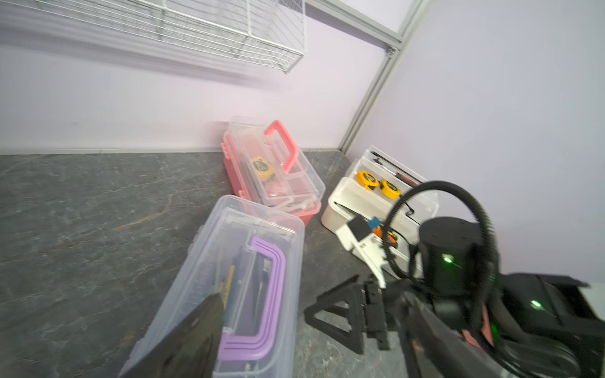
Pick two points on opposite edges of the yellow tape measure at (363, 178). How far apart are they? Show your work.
Physical size ≈ 6.3 cm
Opposite edges: (357, 173), (376, 187)
Size in the image = √((376 - 357)² + (187 - 173)²) = 24 px
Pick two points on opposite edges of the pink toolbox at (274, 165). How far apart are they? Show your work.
Physical size ≈ 25.9 cm
Opposite edges: (222, 143), (324, 186)
Size in the image = √((324 - 222)² + (186 - 143)²) = 111 px
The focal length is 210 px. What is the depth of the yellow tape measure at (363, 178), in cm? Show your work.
Depth = focal length × physical size / size in the image = 210 × 6.3 / 24 = 55.1 cm
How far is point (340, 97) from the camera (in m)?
0.747
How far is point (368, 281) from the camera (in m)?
0.271
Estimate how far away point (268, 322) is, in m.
0.247
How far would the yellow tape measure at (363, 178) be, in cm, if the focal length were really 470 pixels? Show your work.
Depth = focal length × physical size / size in the image = 470 × 6.3 / 24 = 123.4 cm
